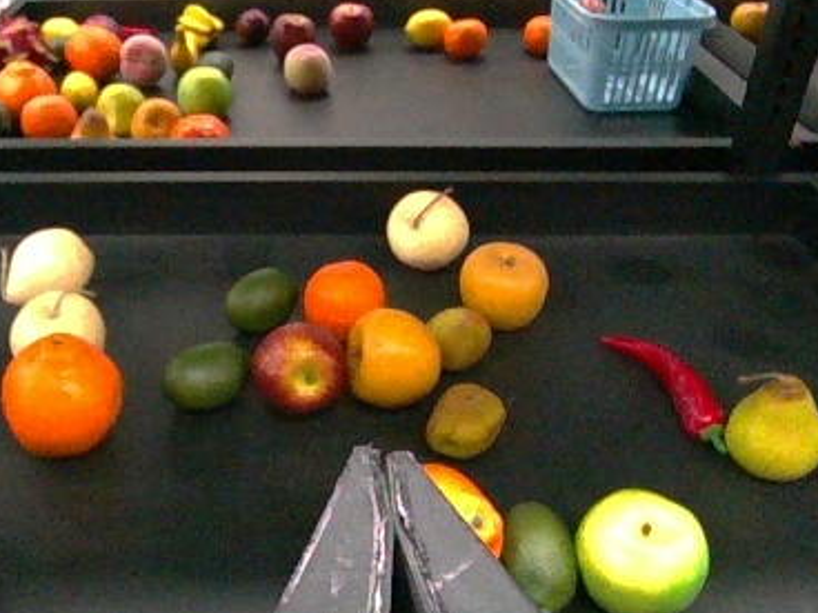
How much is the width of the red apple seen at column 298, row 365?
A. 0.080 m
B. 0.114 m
A.
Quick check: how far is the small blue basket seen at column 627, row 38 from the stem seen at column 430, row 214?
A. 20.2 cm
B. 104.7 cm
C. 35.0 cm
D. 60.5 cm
D.
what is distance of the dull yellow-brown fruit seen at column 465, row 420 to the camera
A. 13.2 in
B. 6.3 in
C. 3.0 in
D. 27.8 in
D.
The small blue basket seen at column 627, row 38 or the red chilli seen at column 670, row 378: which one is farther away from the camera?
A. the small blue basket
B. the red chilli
A.
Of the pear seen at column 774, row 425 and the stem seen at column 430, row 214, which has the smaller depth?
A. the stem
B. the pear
B.
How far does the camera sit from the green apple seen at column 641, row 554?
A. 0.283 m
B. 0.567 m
B.
